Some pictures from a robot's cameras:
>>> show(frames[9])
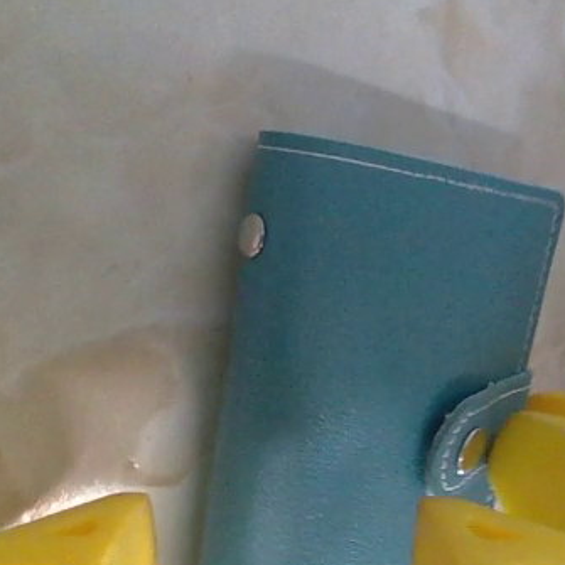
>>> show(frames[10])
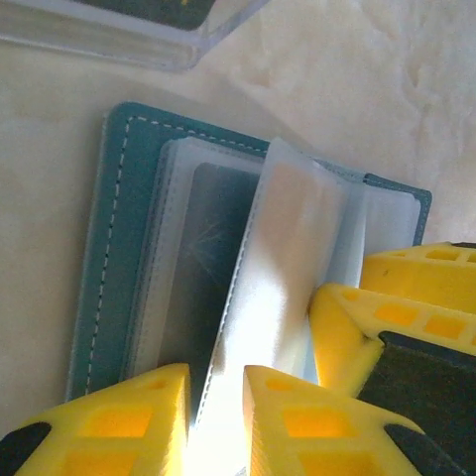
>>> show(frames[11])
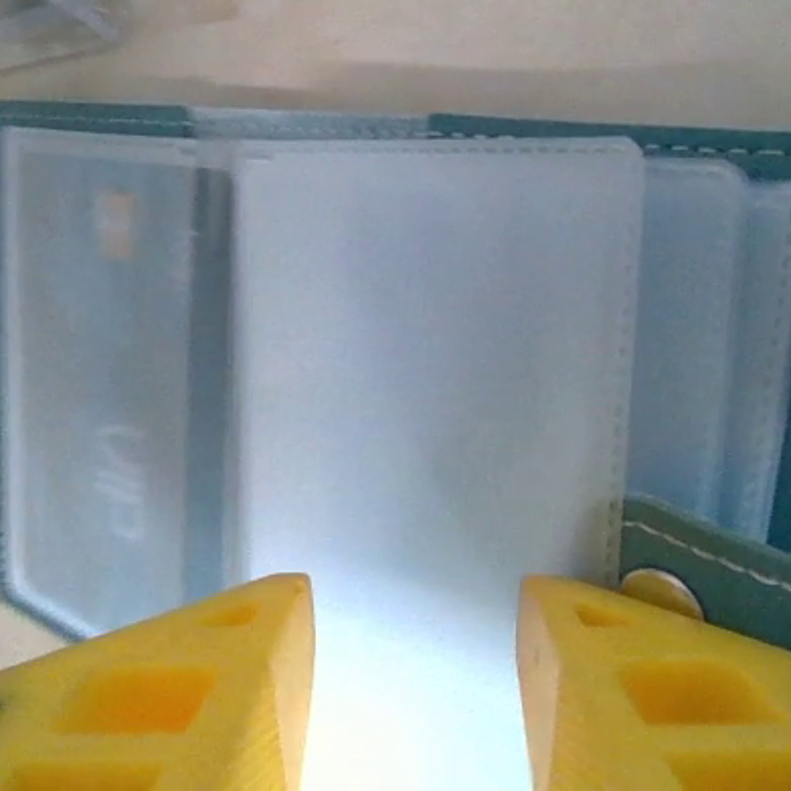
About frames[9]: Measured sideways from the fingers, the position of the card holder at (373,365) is 16 millimetres right.
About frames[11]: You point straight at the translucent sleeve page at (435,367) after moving 2 millimetres right and 24 millimetres up.
